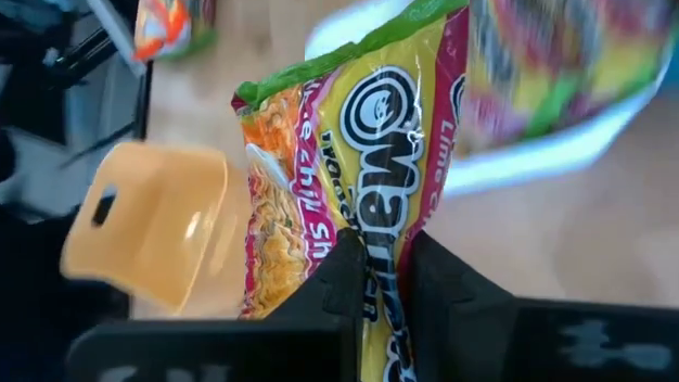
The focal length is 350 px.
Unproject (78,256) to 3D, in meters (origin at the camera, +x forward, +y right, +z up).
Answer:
(0.358, -0.264, -0.066)

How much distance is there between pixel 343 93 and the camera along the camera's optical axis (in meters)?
0.099

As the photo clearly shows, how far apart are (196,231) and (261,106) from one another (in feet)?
0.992

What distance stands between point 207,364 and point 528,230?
0.794 feet

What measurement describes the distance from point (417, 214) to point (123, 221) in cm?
40.9

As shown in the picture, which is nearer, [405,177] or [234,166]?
[405,177]

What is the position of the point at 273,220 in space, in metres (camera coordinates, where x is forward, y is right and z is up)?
(0.127, -0.023, -0.011)

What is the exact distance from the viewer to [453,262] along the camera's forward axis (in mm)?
82

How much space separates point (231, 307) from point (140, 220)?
172mm

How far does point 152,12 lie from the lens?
0.472 m

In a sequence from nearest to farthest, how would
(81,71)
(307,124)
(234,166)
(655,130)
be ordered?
(307,124), (655,130), (234,166), (81,71)

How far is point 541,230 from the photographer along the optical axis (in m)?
0.230

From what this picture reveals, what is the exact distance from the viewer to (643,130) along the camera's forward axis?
0.721 feet

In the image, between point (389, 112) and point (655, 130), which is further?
point (655, 130)

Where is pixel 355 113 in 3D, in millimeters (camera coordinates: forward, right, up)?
(95, 4, 21)

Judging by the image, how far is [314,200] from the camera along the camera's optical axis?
109 mm

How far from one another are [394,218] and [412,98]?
0.099 ft

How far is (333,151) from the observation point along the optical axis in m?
0.099

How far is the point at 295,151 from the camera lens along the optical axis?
0.114 metres

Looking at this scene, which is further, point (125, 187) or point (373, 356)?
point (125, 187)

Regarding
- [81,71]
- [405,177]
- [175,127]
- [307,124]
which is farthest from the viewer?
[81,71]

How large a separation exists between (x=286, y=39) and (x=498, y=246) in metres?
0.334

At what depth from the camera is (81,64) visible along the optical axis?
69.3 centimetres
